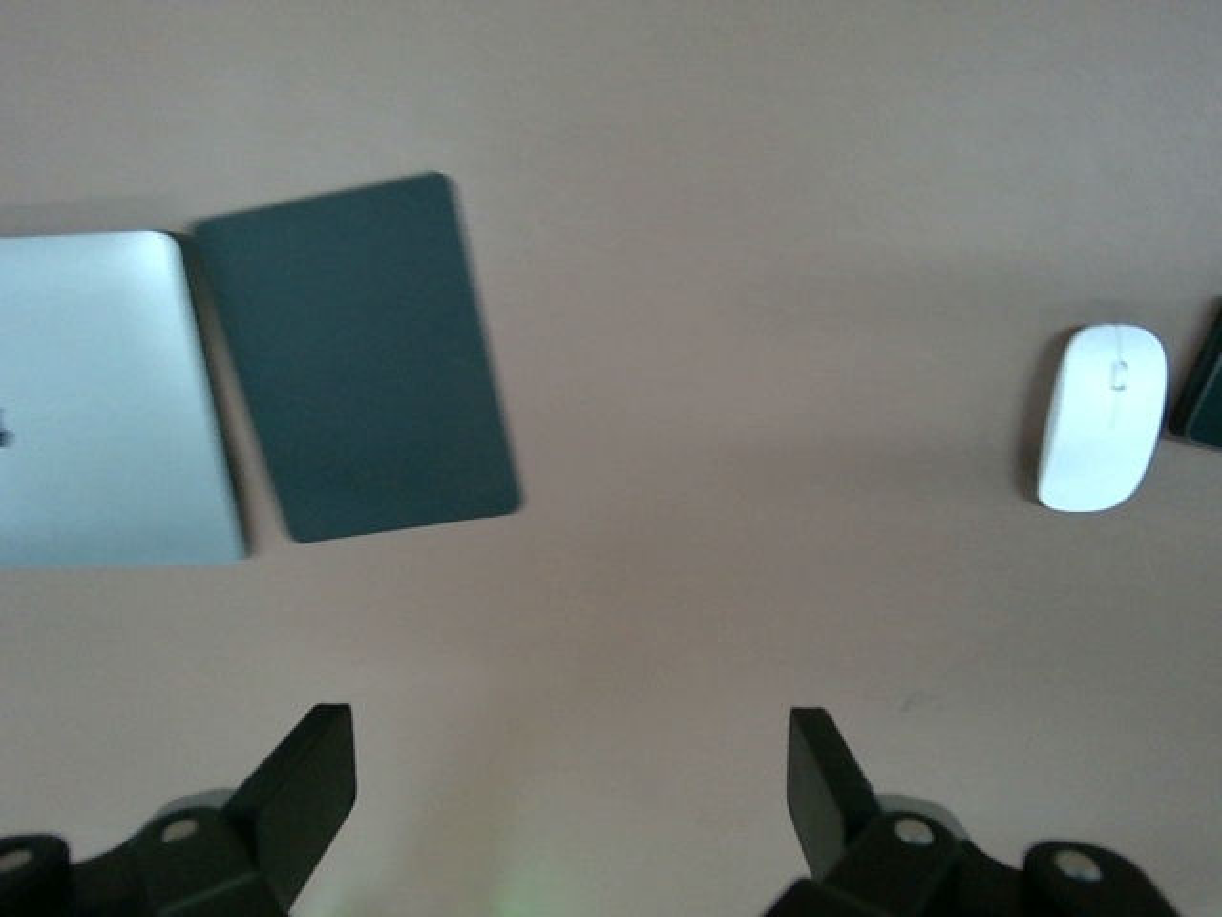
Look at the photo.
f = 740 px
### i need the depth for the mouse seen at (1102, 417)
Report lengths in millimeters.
415 millimeters

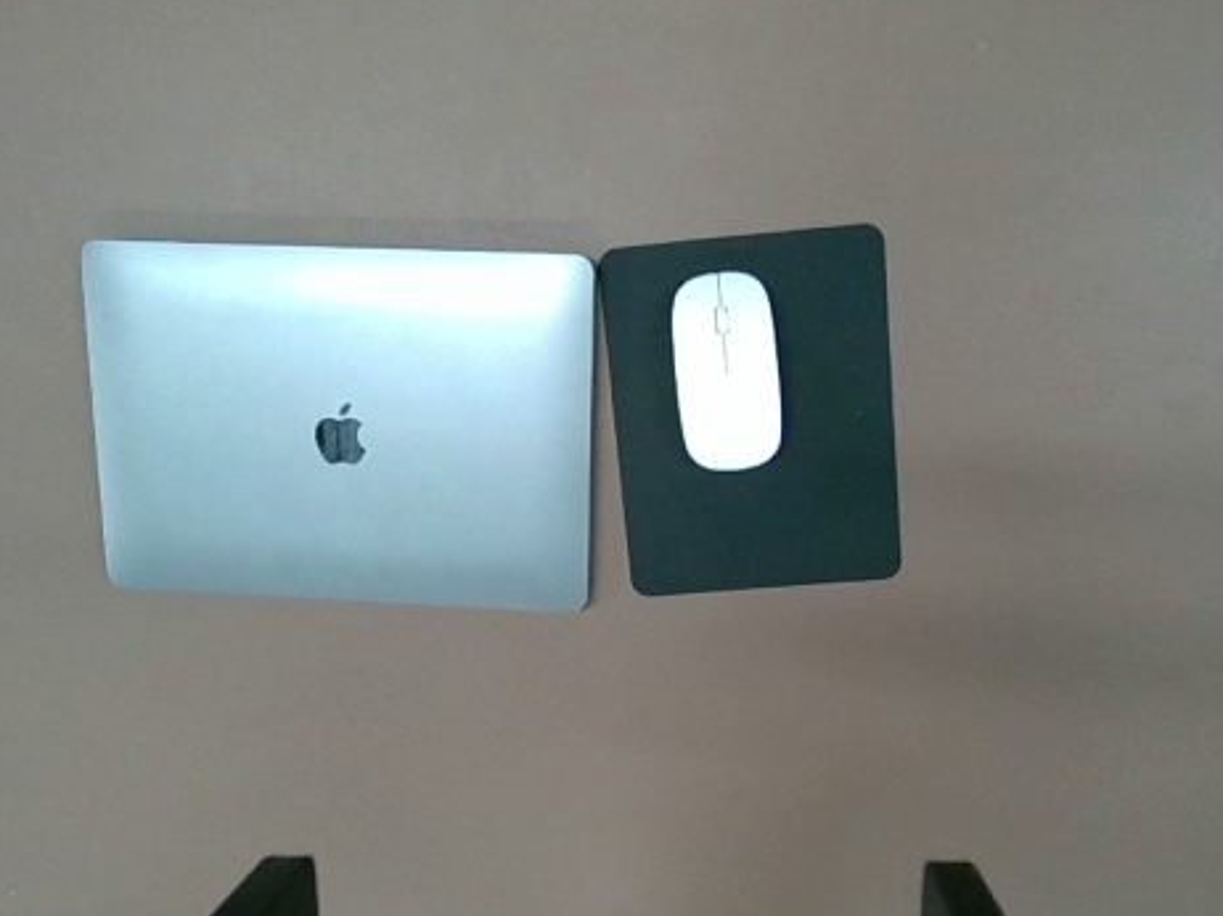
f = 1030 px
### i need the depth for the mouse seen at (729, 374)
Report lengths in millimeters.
597 millimeters

